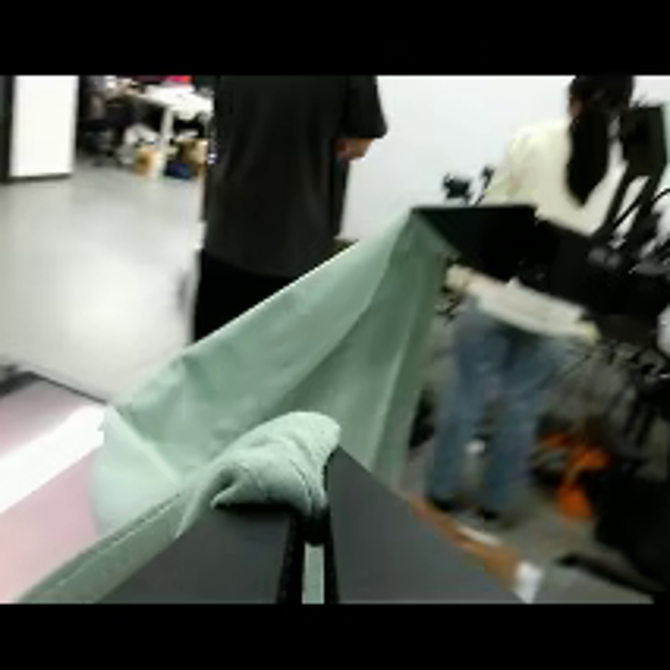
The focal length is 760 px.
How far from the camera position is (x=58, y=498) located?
1.111 metres

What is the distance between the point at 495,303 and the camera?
2476 millimetres

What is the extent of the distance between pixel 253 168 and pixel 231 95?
0.193 meters

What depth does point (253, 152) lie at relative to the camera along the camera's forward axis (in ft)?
6.498

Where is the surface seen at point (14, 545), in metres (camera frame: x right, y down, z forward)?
(-0.431, 0.284, 0.996)

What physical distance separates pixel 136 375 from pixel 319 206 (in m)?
1.808

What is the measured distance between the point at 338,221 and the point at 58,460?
1189 mm

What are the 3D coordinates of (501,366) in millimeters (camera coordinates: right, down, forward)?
(564, 107, 2578)

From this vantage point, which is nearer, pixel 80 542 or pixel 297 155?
pixel 80 542

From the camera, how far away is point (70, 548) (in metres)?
1.014

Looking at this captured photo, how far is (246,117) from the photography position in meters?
1.959

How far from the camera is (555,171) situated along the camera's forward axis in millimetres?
2270

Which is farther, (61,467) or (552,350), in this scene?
(552,350)

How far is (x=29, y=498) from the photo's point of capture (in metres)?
1.098

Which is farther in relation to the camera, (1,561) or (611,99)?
(611,99)

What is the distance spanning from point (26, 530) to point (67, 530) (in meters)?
0.054

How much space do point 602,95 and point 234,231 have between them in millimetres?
1126

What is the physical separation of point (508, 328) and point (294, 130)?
1.013 m

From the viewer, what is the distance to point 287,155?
1.974 metres

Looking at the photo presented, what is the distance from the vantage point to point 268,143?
1.963 m

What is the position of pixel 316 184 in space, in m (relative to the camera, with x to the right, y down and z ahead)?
(-0.051, -0.405, 2.033)
